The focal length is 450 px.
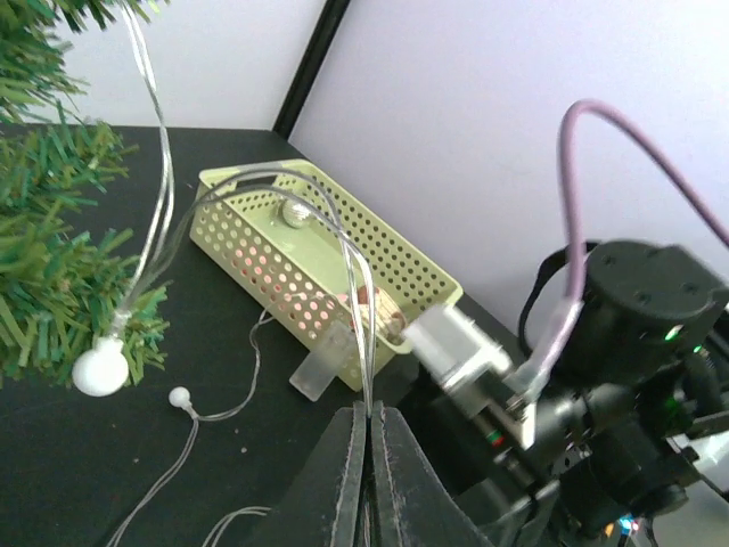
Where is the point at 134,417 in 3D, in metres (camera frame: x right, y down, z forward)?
(-0.178, 0.109, 0.340)

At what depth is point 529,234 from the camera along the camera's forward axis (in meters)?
0.750

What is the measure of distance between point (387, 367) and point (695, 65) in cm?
56.7

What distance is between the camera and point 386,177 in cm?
86.1

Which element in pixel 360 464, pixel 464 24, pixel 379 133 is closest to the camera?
pixel 360 464

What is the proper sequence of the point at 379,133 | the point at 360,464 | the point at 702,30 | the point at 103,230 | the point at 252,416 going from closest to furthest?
the point at 360,464
the point at 252,416
the point at 103,230
the point at 702,30
the point at 379,133

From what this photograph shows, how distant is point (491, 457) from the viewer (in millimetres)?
220

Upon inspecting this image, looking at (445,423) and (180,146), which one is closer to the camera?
(445,423)

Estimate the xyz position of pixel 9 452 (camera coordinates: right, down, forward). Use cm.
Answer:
(-23.0, 11.4, 28.5)

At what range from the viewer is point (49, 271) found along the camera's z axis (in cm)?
12.9

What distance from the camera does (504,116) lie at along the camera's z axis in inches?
28.52

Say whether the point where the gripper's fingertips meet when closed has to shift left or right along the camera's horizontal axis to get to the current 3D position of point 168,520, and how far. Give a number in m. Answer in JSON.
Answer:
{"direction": "left", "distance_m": 0.135}

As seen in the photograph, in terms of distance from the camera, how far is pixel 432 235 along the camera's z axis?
33.04 inches

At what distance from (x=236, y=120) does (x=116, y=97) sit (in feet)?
0.800

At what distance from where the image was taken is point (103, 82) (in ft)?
1.991

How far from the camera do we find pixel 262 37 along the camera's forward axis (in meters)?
0.756

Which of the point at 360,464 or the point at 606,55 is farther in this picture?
the point at 606,55

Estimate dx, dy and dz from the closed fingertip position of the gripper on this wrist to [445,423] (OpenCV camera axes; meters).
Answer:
(0.041, 0.044, 0.137)

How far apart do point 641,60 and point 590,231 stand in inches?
9.71

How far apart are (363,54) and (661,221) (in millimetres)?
576

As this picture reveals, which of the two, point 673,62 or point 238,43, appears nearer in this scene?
point 673,62

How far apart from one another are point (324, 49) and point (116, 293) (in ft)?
2.679

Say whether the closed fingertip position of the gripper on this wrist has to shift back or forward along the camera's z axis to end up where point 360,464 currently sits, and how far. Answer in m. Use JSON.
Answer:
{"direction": "back", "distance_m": 0.029}

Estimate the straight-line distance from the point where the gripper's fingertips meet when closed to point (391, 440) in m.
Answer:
0.022

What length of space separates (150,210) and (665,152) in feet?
2.276

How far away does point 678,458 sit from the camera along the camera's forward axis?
15.26 inches

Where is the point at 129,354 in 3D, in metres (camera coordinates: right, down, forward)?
(-0.089, 0.030, 0.167)
